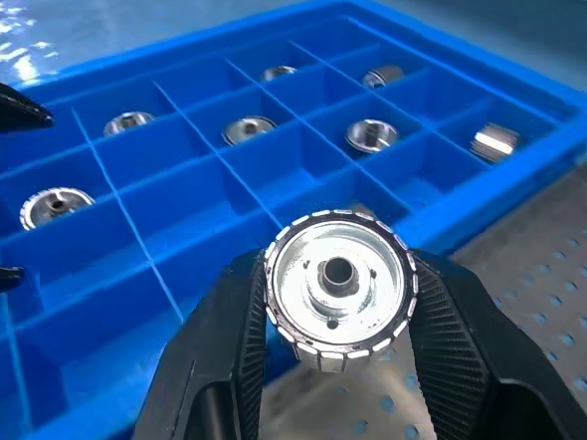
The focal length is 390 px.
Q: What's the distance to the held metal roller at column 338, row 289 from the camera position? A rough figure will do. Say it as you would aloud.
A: nine centimetres
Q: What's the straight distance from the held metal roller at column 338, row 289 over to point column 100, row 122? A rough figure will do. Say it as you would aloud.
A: twenty-five centimetres
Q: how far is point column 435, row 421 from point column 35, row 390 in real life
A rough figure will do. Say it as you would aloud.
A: fourteen centimetres
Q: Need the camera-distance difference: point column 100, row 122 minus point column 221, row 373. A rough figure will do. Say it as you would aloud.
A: twenty-one centimetres
